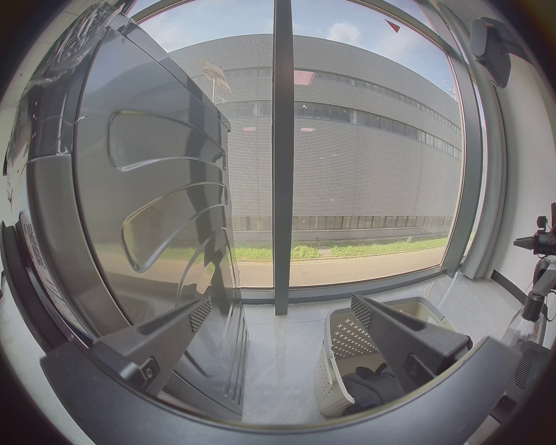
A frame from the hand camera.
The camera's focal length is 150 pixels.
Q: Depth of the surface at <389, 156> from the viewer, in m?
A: 0.690
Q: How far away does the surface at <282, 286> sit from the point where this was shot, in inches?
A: 26.6
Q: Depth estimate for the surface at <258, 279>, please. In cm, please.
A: 85.3
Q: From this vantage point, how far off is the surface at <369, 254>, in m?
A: 0.882
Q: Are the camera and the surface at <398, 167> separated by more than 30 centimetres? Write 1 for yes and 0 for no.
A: 1
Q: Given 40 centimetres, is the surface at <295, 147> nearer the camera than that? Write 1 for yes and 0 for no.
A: 0
